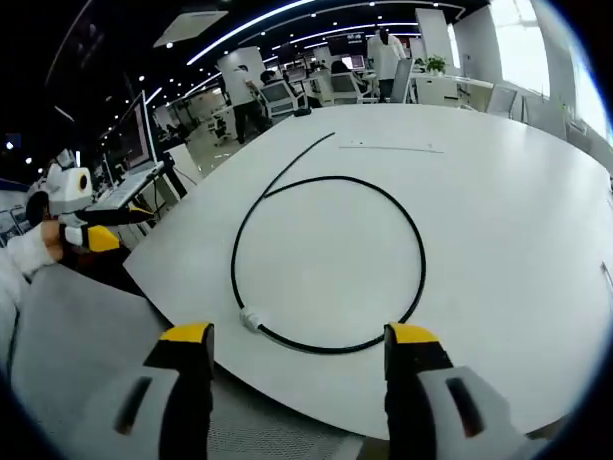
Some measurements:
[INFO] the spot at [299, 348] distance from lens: 0.205 m
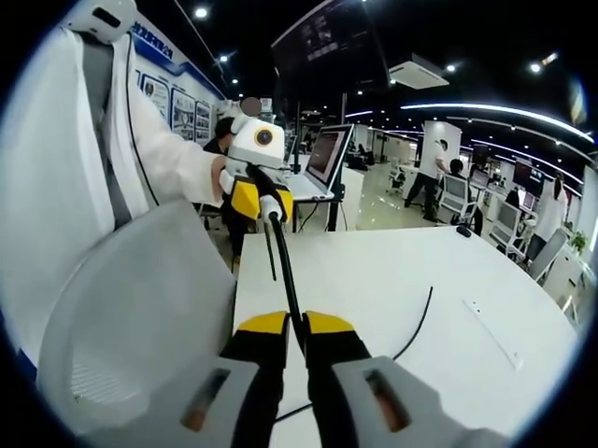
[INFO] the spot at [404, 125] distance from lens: 4.607 m
